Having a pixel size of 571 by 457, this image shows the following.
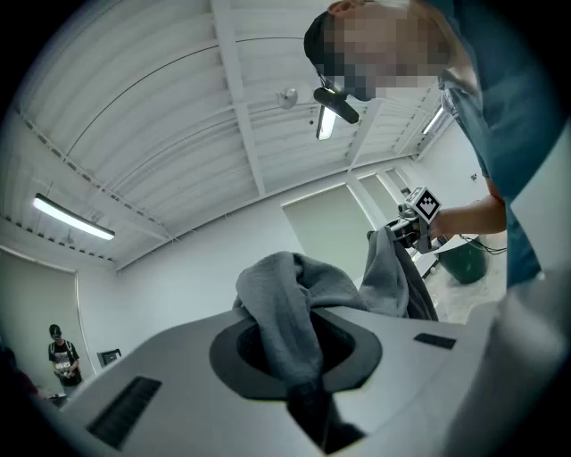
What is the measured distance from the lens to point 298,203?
254.2 cm

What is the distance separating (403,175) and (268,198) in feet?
12.273

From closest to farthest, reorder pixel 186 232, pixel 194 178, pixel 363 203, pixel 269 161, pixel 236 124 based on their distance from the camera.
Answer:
pixel 236 124
pixel 194 178
pixel 269 161
pixel 186 232
pixel 363 203

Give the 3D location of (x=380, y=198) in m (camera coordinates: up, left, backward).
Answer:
(0.705, -2.151, -2.713)

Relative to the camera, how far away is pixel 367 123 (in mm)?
1676

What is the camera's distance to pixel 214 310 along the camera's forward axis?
175.5cm

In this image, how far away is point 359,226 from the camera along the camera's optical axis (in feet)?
8.035

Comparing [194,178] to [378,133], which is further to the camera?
[378,133]

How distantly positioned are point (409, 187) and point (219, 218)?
4.711 metres

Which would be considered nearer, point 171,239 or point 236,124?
point 236,124

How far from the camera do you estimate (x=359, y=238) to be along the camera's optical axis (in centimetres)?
236.4

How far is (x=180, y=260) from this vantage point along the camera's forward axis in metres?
1.970

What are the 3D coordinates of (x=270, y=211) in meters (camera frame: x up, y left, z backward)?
(0.310, 0.287, -2.298)

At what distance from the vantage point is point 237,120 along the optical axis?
1.028 metres

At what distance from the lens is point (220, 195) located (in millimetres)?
1994

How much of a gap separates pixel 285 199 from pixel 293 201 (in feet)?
0.659

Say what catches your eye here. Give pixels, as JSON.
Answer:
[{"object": "cloth", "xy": [290, 307]}]

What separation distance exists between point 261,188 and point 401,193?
3.229 meters
